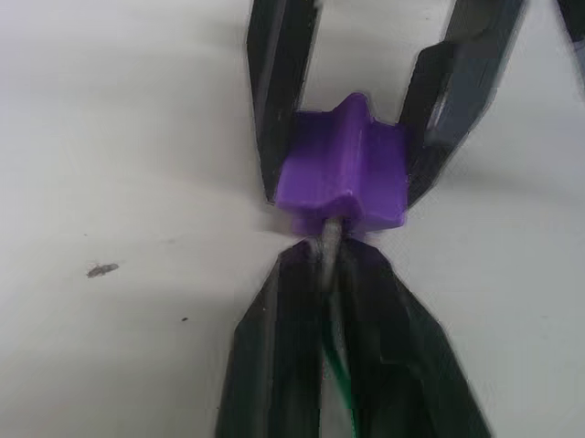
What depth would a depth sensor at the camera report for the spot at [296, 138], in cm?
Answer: 9.2
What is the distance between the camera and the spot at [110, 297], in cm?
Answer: 8.9
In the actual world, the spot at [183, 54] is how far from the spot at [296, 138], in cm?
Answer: 6.5
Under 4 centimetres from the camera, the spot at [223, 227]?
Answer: No.
